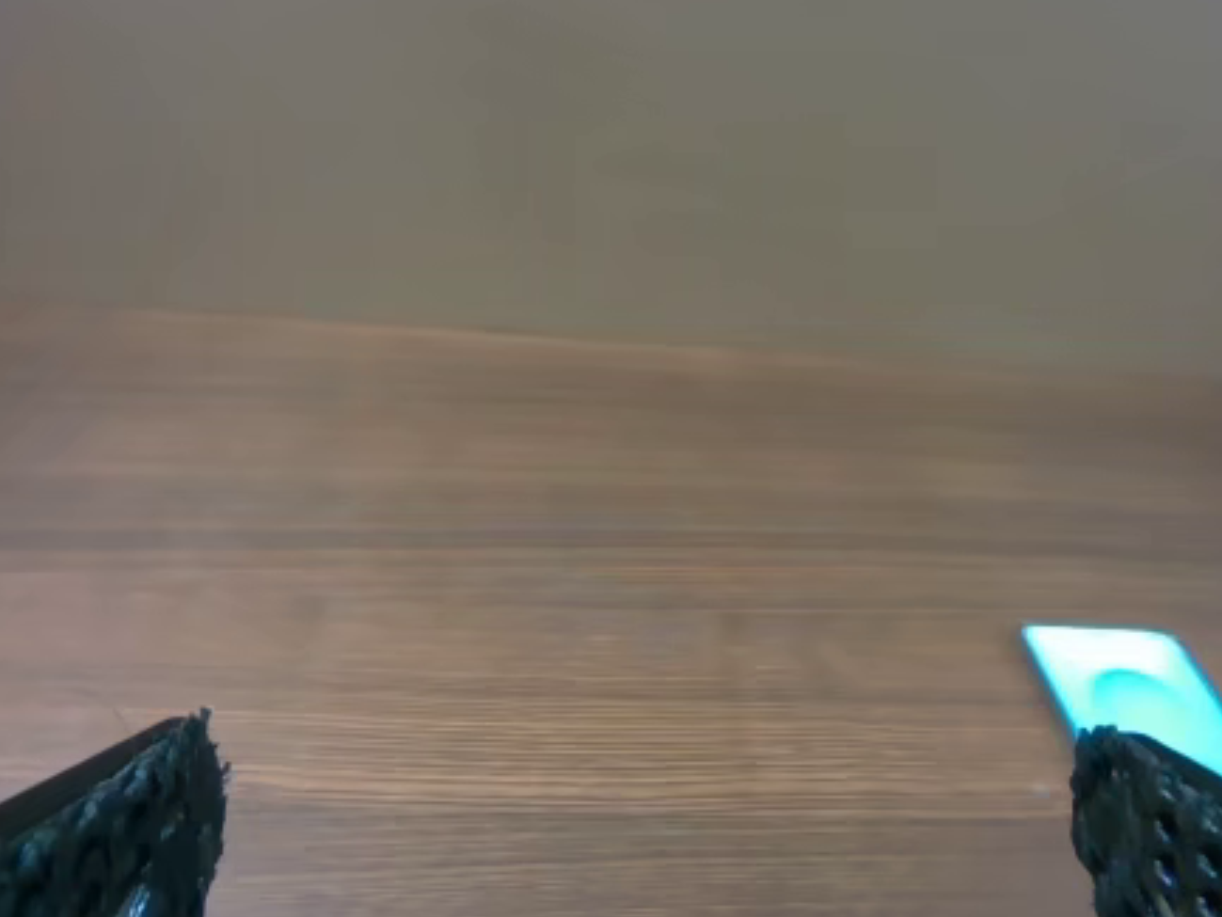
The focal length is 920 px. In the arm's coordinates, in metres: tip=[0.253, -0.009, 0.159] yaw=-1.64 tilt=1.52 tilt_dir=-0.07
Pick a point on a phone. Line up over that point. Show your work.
Phone: pixel (1127, 684)
Spot straight below the gripper: below the picture
Offset right in the picture ≈ 0.204 m
Offset up in the picture ≈ 0.211 m
Picture right, in the arm's axes = (cos(yaw), sin(yaw)) = (cos(-1.64), sin(-1.64)) = (-0.069, -0.998)
Picture up, in the arm's axes = (-sin(yaw), cos(yaw)) = (0.998, -0.069)
Move = offset right * picture right + offset up * picture up = 0.204 * (-0.069, -0.998) + 0.211 * (0.998, -0.069) = (0.197, -0.218) m
Target = tip + move = (0.253, -0.009) + (0.197, -0.218) = (0.450, -0.227) m
Distance to move = sqrt(0.197^2 + (-0.218)^2) = 0.294 m
Lined up before moving (within 0.02 m)? 0.294 >= 0.02, so no
